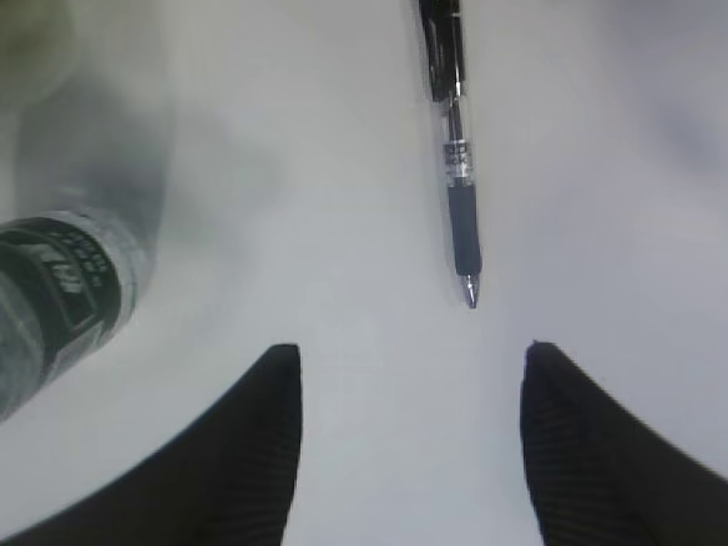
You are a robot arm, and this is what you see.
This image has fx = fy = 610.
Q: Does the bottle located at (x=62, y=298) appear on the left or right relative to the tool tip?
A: Left.
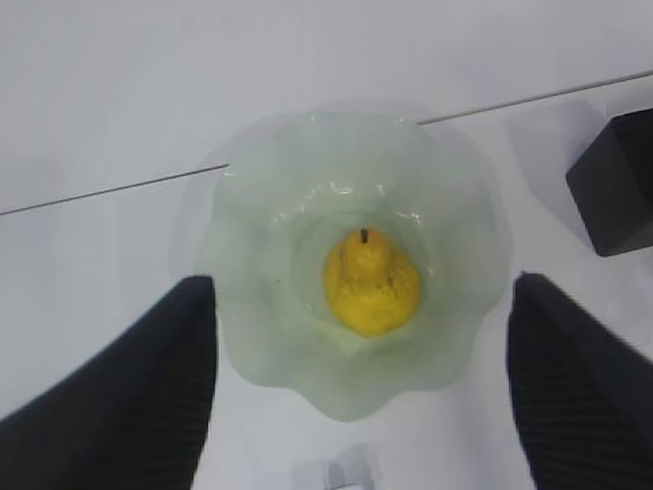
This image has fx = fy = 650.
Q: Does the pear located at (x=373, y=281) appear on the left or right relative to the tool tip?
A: Right.
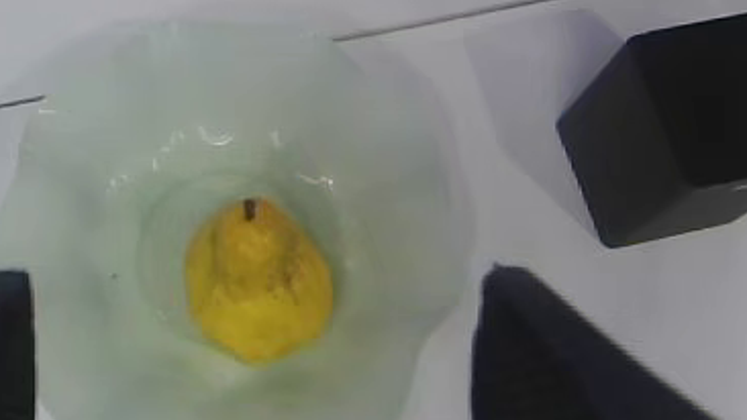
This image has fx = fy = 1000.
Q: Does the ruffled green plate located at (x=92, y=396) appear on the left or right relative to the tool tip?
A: Left.
